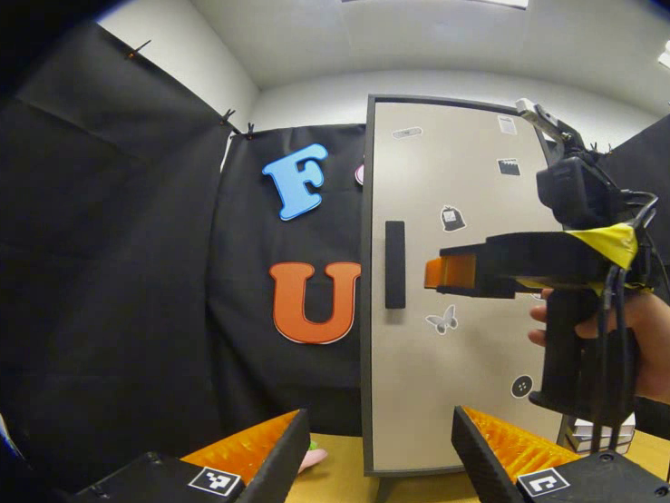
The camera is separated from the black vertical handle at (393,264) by 0.43m.
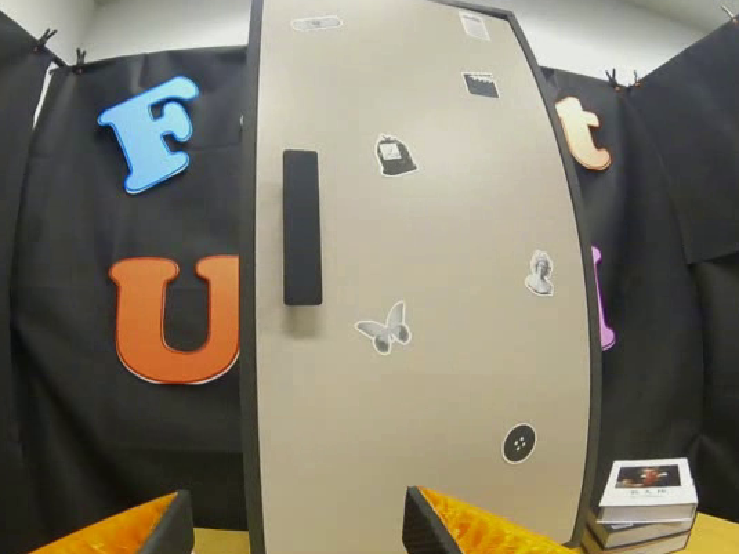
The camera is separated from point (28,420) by 0.68m.
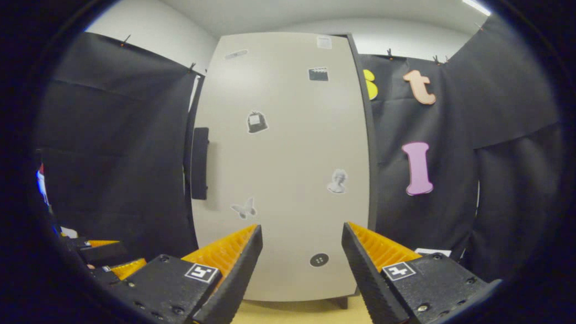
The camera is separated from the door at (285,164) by 0.32m.
